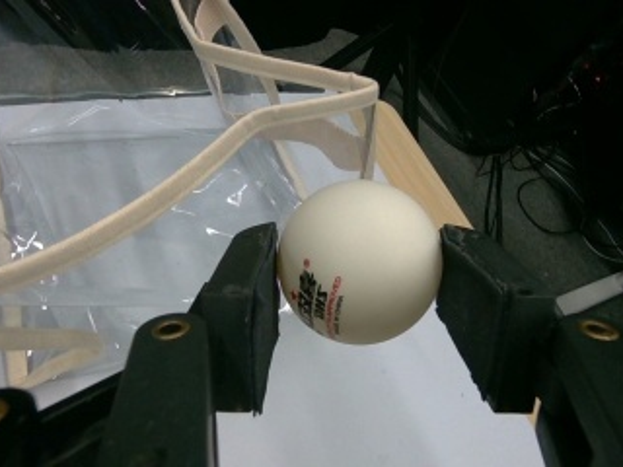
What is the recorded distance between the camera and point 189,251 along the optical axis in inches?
13.82

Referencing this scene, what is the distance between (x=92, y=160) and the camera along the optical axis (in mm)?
370

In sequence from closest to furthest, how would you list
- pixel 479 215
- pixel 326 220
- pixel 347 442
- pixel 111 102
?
pixel 326 220
pixel 347 442
pixel 111 102
pixel 479 215

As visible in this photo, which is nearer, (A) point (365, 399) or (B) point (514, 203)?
(A) point (365, 399)

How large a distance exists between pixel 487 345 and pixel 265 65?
18.6 centimetres

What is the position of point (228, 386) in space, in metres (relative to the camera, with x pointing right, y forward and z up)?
(-0.014, 0.075, -0.027)

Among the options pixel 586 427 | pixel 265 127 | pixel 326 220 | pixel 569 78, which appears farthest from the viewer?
pixel 569 78

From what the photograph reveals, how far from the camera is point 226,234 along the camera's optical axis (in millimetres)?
369

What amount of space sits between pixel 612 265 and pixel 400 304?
1.74 metres

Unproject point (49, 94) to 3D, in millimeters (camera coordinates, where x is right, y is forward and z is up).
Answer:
(-232, 380, 124)

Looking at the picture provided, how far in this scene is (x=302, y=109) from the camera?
0.645 feet

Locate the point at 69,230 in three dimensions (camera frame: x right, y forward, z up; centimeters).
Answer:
(-18.6, 33.1, 0.2)

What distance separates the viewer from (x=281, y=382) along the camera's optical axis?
0.32m

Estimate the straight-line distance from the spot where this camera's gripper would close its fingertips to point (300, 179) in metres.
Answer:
0.32

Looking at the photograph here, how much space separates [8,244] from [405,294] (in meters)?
0.33

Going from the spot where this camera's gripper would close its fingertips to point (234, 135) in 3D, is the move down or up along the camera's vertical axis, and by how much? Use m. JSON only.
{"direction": "up", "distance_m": 0.048}

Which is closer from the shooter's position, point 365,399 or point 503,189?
point 365,399

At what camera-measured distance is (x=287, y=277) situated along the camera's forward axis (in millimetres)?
93

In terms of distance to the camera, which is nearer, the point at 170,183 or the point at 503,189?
the point at 170,183

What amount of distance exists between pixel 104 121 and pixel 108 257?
141 millimetres

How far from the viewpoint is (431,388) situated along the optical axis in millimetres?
349

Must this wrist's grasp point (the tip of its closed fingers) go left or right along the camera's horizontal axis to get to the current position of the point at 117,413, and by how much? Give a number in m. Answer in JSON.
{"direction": "left", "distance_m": 0.036}

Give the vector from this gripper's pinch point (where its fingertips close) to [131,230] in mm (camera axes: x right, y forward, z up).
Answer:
(-74, 34, 7)

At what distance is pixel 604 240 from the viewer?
150.1cm

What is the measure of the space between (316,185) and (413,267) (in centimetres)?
34.6

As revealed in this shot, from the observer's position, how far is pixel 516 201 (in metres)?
1.53

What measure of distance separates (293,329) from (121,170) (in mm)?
203
